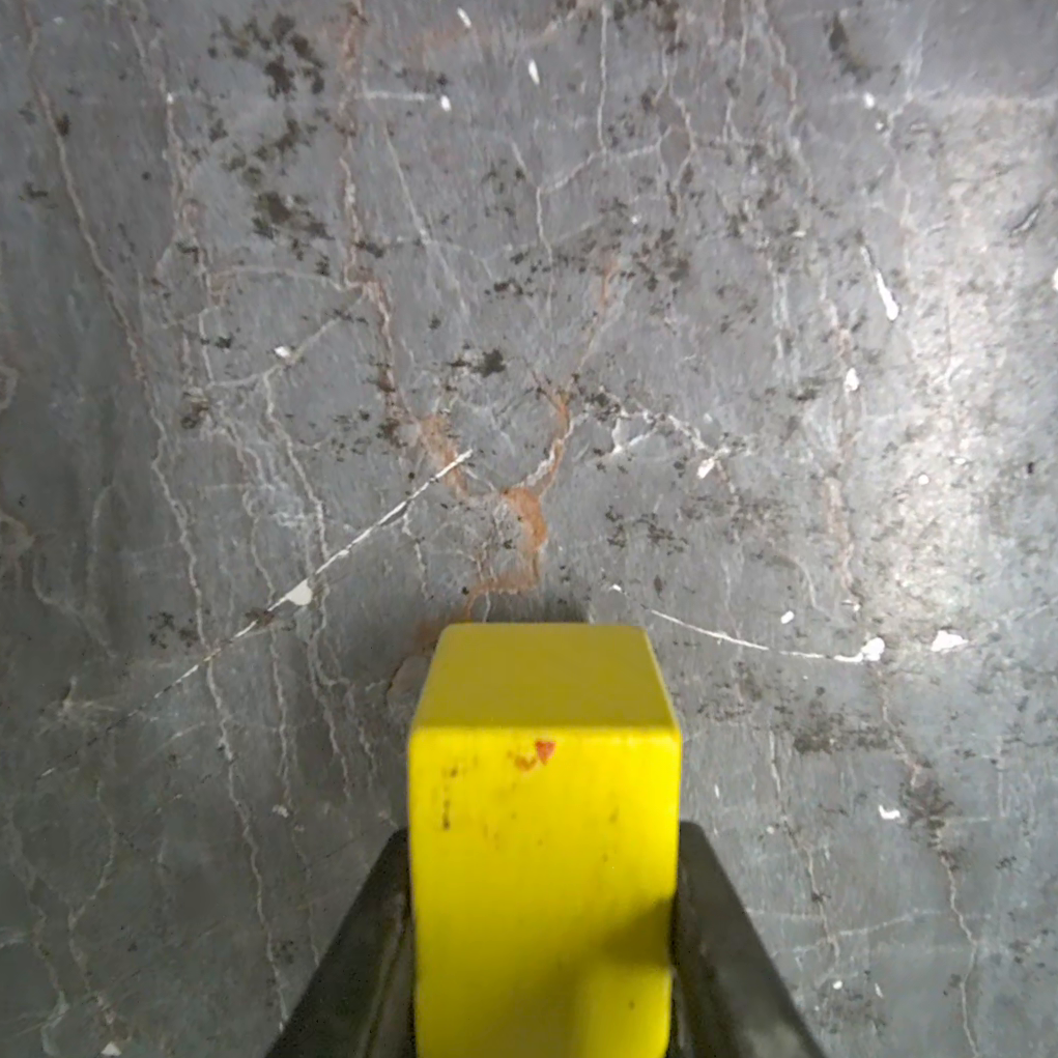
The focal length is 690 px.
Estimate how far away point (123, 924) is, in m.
0.122
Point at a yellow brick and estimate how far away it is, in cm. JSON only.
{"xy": [544, 736], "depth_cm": 7.1}
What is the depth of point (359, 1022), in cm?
6.4
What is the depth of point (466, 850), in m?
0.072
